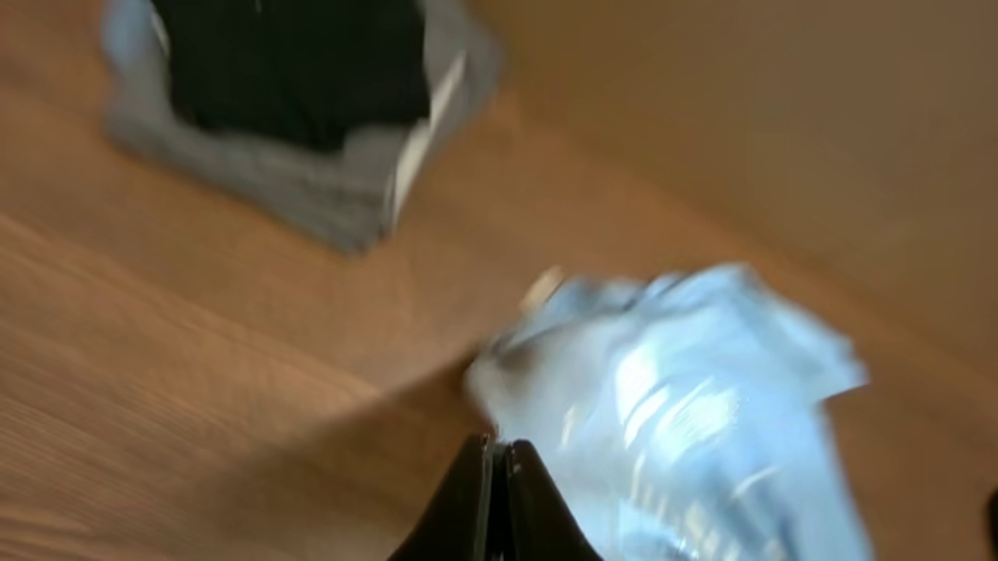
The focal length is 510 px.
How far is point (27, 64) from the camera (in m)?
0.431
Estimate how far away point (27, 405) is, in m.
0.347
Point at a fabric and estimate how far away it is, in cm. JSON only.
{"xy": [297, 70], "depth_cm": 40.3}
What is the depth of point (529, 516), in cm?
6.3
